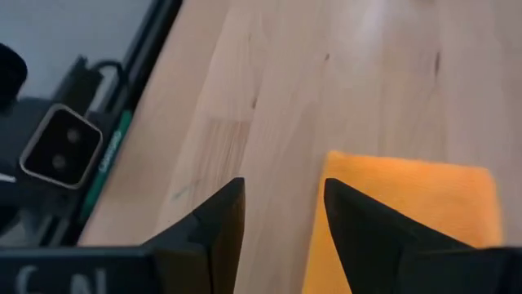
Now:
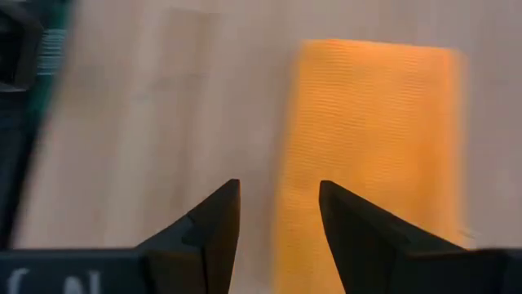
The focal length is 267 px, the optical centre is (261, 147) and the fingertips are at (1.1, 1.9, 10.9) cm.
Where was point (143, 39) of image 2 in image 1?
[187, 143]
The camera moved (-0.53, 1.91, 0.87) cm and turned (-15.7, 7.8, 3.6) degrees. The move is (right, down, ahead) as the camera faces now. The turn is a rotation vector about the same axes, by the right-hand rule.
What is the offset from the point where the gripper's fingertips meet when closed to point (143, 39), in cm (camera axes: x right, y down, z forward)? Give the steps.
Match in image 1: (187, 143)
Lens distortion: small
With the camera's turn undone = (187, 143) rotated by (15.7, -7.8, -3.6) degrees = (139, 72)
Parallax in y = 72 - 39 = 33 px
Pixels from centre = 72 - 147 = -75 px
Depth = (focal length * move down - pixels from centre * move ahead) / parallax = (267 * 1.91 - (-75) * 0.87) / 33 = (509.97 - (-65.25)) / 33 = 575.22 / 33 = 17.4 cm
Right of the camera = (x - centre x) * depth / focal length = (143 - 261) * 17.4 / 267 = -7.7 cm
Down from the camera = (y - centre y) * depth / focal length = (39 - 147) * 17.4 / 267 = -7.0 cm
From the fingertips = (right, down, depth) - fingertips = (-7.7, -7.0, 17.4) - (1.1, 1.9, 10.9) = (-8.8, -8.9, 6.5) cm
Between the fingers? no
